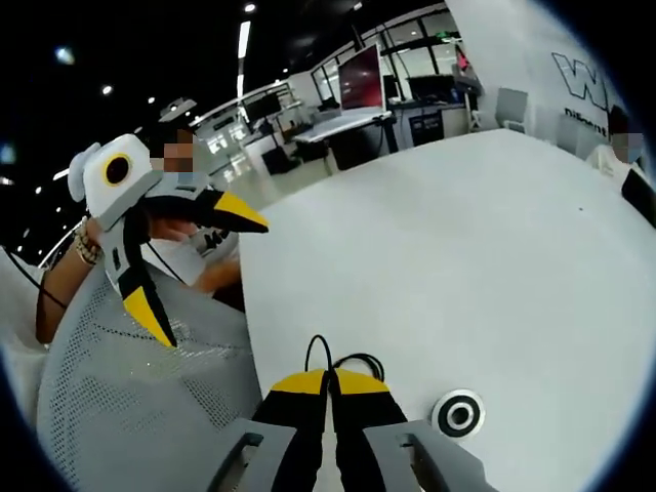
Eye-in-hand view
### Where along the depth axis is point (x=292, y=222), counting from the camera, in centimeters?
about 39.1 cm

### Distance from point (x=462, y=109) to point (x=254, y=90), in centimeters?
about 471.5 cm

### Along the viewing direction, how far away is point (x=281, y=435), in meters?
about 0.047 m

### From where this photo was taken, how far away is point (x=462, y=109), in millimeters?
about 1500 mm

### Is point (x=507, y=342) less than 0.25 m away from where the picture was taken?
yep

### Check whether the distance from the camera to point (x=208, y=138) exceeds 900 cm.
nope

